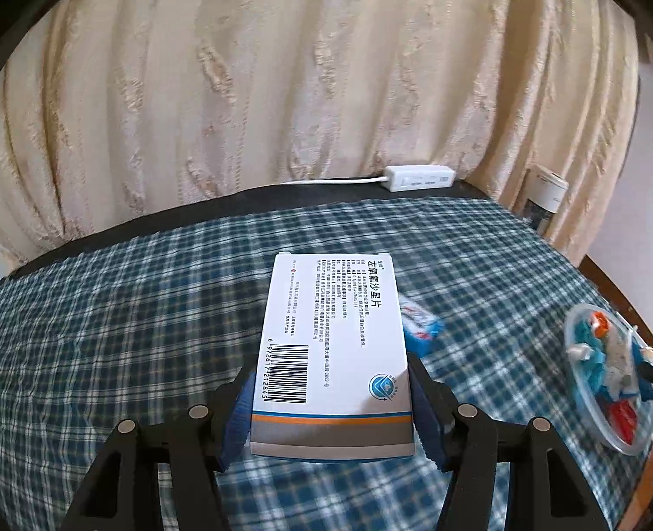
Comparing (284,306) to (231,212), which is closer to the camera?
(284,306)

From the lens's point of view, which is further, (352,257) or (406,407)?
(352,257)

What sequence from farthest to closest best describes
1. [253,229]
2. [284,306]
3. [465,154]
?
[465,154] > [253,229] > [284,306]

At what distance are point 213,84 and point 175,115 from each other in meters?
0.071

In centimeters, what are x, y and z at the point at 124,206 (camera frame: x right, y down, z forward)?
(-33.9, -10.7, 34.9)

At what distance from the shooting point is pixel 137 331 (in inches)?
8.53

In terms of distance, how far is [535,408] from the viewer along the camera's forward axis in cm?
16.9

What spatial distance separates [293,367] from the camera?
102 millimetres

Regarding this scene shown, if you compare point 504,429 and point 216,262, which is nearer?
point 504,429

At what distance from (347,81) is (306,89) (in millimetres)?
71

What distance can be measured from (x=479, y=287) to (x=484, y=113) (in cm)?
44.9

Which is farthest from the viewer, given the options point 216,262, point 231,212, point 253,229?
point 231,212

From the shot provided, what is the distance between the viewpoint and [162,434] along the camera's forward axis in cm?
6.0

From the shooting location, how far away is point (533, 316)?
0.260m

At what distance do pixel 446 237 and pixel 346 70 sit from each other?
310mm

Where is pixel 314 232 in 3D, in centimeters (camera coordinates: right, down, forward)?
(-1.6, -4.5, 36.3)

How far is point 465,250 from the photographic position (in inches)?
13.96

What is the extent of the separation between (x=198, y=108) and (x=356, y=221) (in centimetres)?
29.7

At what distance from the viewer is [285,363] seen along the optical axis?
0.340 feet

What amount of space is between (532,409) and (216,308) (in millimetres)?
326

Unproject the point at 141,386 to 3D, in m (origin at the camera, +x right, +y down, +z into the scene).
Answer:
(-0.161, 0.099, 0.174)

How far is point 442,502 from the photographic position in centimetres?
11.8

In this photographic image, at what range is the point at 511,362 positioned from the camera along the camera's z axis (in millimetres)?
211
